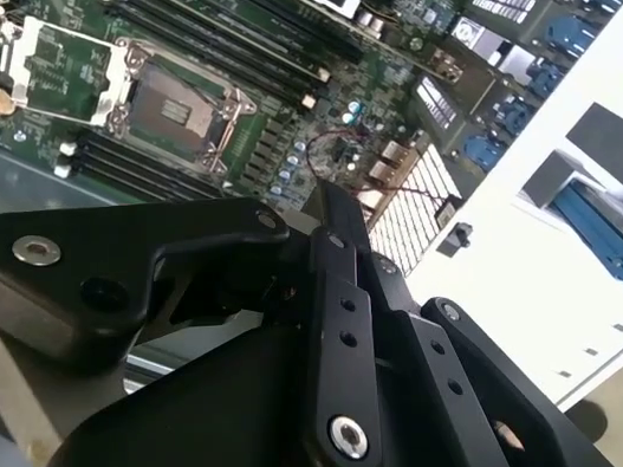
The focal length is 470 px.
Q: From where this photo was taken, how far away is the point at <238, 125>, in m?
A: approximately 0.343 meters
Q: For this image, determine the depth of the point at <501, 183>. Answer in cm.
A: approximately 20.1 centimeters
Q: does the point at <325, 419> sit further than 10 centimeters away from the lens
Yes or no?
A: no
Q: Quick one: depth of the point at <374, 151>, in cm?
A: approximately 34.6 centimeters
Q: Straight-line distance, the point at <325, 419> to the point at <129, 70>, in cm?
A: approximately 31.6 centimeters
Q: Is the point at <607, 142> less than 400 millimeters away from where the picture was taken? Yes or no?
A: yes
